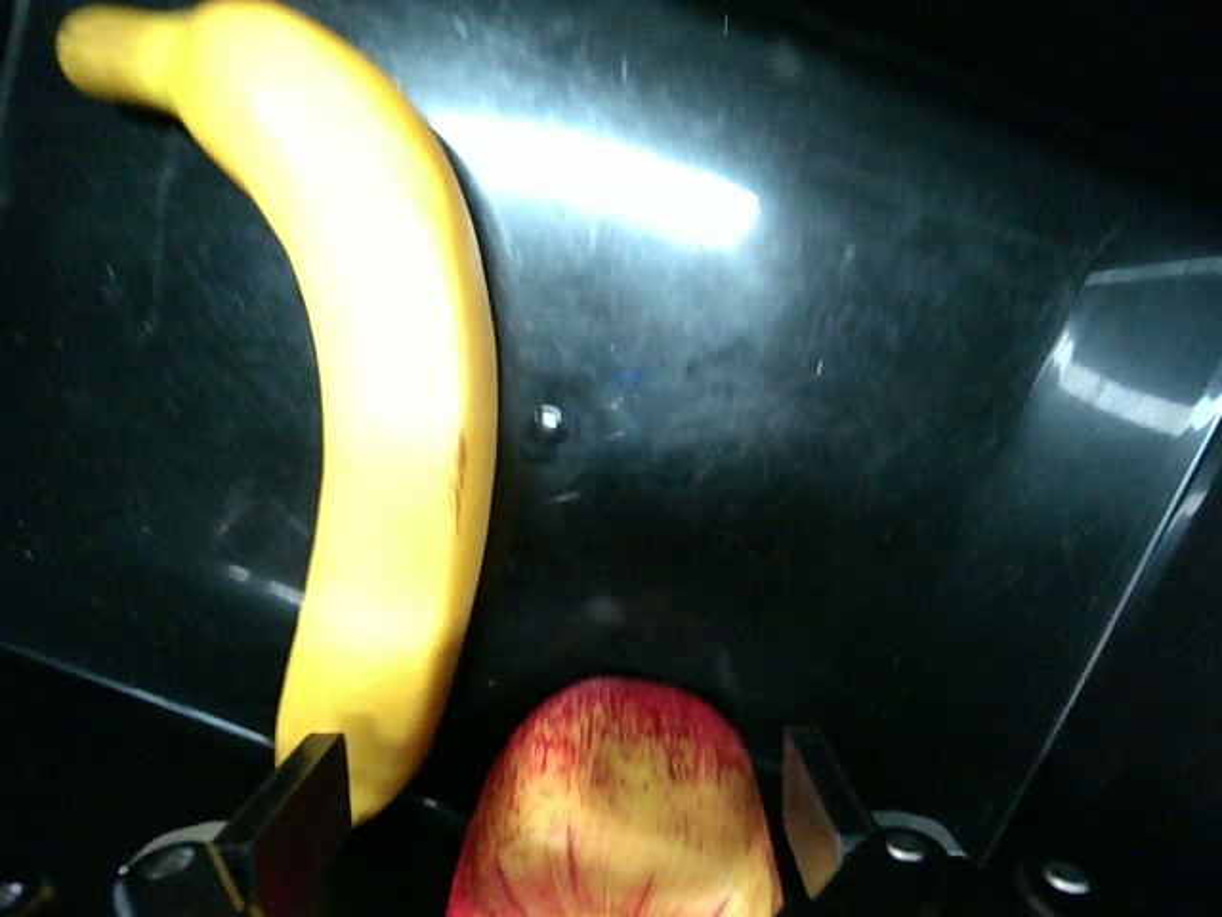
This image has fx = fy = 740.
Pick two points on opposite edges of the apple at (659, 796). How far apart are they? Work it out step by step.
True span: about 5.7 cm
Edge pixels: (482, 796), (760, 796)
Apparent span = 760 - 482 = 278 px
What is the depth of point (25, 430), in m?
0.19
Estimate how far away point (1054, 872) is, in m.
0.10
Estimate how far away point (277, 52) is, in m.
0.14
